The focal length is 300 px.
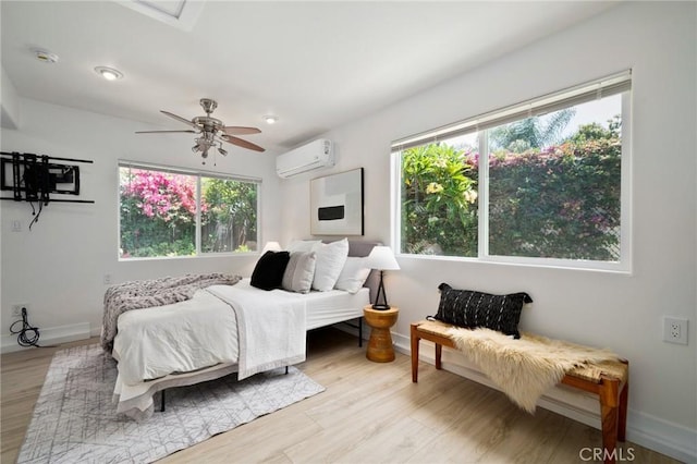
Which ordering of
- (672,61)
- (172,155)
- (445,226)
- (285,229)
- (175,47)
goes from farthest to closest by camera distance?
(285,229)
(172,155)
(445,226)
(175,47)
(672,61)

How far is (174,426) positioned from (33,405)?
1.09 metres

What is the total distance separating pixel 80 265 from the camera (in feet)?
10.7

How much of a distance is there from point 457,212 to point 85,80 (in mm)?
3487

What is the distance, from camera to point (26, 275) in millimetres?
3020

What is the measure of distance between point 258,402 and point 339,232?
213 cm

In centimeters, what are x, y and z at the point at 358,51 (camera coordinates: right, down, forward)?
(8, -134, 222)

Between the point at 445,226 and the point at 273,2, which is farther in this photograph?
the point at 445,226

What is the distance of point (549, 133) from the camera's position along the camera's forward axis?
2.17 m

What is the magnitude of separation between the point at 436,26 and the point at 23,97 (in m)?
3.93

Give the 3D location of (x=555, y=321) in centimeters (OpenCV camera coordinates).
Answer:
(139, 60, 200)

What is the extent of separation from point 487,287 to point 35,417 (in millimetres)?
3169

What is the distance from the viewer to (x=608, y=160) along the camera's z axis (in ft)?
6.20

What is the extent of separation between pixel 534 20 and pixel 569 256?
156 cm

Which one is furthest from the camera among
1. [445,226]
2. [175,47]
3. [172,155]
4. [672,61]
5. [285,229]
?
[285,229]

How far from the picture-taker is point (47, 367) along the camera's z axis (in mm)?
2568

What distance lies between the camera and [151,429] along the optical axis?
175cm

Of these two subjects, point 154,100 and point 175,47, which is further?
point 154,100

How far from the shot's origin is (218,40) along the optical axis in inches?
82.0

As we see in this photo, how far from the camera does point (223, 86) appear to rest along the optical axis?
2.72 meters

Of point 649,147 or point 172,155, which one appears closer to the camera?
point 649,147

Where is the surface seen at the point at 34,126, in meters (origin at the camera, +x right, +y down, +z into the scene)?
(-3.20, -1.07, 3.04)

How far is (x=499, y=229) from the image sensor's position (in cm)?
242
